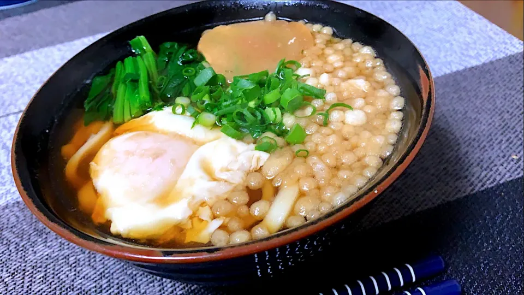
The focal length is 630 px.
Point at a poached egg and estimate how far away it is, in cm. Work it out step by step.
Position in the image: (166, 173)
Edge pixels: (97, 192), (268, 154)
Apparent span = sqrt((268 - 97)^2 + (192 - 154)^2) = 175 px
Actual span: about 7.4 cm
Distance from the camera = focal length * actual span / apparent span = 630 * 7.4 / 175 = 26.6 cm
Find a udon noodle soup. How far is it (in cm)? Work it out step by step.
Position in the image: (231, 133)
Edge pixels: (67, 174), (400, 92)
Apparent span = sqrt((400 - 67)^2 + (174 - 92)^2) = 343 px
Actual span: about 15.3 cm
Distance from the camera = focal length * actual span / apparent span = 630 * 15.3 / 343 = 28.1 cm
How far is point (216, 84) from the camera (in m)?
0.305
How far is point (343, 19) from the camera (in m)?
0.328
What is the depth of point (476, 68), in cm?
35.4
